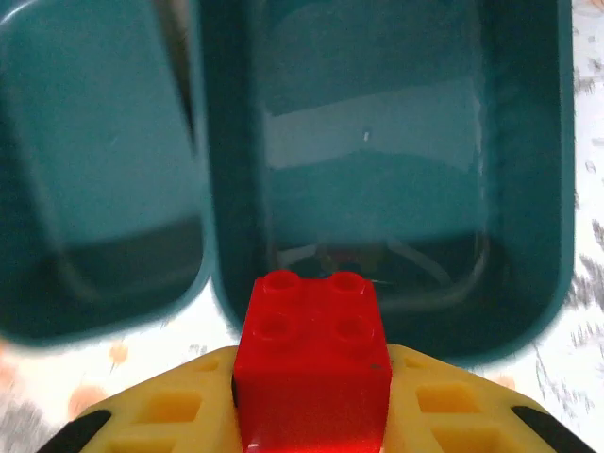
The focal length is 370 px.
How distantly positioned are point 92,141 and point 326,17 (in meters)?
0.18

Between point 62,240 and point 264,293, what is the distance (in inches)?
9.43

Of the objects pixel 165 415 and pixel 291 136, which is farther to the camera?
pixel 291 136

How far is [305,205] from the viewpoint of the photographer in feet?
0.76

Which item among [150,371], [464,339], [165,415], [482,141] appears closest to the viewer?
[165,415]

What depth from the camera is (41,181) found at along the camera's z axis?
0.856ft

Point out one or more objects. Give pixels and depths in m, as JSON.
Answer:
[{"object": "red brick", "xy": [313, 363], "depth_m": 0.069}]

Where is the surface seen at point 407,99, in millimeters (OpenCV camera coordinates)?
(61, -76, 219)

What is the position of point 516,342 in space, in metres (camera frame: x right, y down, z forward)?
(0.095, 0.052, 0.164)

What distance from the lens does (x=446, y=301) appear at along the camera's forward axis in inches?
8.68

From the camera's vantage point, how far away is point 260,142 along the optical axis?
0.23m

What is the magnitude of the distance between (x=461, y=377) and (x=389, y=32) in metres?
0.21

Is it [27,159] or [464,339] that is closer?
[464,339]

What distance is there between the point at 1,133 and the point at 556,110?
33.5 cm

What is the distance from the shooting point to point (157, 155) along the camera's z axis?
0.25 m

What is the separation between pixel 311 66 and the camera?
22.4cm

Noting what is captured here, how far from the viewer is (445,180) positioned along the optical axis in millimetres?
219

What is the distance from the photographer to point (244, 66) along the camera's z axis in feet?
0.72
